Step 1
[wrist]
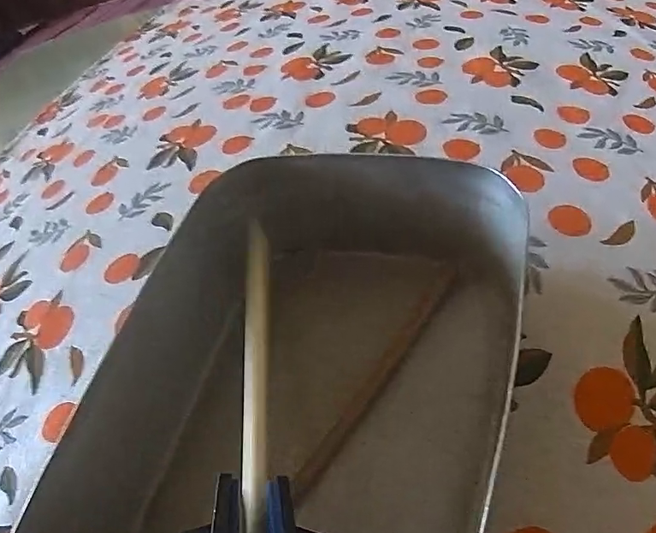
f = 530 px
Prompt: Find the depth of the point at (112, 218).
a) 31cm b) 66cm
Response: a

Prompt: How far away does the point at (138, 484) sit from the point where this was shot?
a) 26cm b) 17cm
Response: b

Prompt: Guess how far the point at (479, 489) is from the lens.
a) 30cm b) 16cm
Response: b

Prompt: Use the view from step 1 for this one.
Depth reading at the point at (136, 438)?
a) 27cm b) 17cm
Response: b

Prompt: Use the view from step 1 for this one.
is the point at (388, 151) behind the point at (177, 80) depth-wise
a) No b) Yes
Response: a

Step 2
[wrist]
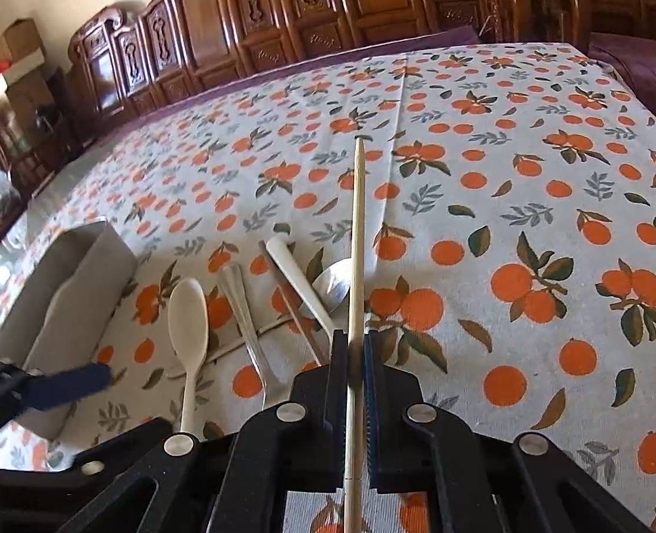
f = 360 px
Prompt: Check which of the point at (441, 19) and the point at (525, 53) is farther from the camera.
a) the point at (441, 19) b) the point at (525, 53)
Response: a

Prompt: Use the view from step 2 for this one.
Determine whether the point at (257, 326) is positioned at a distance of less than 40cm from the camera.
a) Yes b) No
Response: a

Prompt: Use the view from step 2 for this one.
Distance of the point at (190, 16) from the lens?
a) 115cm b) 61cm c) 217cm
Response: a

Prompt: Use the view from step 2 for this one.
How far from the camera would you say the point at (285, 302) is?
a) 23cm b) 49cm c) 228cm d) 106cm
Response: a

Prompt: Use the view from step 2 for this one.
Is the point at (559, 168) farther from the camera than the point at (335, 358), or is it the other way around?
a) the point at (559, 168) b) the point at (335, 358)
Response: a

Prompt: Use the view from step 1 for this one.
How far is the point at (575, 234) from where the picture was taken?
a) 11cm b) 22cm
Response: b

